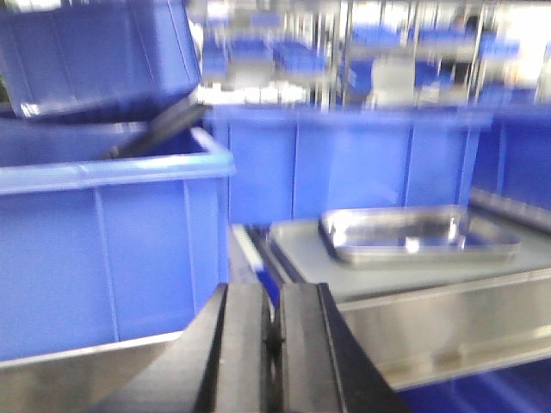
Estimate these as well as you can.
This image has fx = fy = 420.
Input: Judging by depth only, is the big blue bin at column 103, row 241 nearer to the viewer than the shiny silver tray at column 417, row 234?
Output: Yes.
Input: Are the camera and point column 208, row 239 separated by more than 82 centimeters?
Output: No.
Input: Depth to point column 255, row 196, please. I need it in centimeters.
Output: Approximately 62.5 centimeters.
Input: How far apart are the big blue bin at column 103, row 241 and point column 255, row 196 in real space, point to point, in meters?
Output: Approximately 0.299 meters.
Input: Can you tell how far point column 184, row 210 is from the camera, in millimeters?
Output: Approximately 368 millimeters.
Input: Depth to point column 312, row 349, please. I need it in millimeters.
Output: Approximately 85 millimeters.
